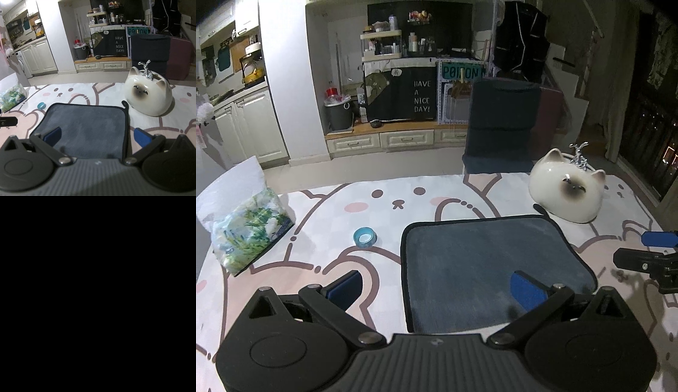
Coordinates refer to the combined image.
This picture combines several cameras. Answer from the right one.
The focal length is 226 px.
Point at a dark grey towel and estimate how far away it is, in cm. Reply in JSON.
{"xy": [485, 259], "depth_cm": 34.6}
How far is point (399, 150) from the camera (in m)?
2.01
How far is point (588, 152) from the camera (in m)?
2.20
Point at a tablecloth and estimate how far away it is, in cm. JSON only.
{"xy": [407, 205], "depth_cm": 43.8}
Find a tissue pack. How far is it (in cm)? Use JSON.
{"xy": [244, 223], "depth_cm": 30.2}
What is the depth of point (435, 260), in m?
0.34
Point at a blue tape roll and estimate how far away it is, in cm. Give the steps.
Location: (365, 237)
Edge pixels: (354, 242), (375, 232)
Apparent size = √((375 − 354)² + (242 − 232)²) = 23 px
Physical size ≈ 4.0 cm
Distance from the camera = focal length × physical size / apparent size = 226 × 4.0 / 23 = 39.3 cm
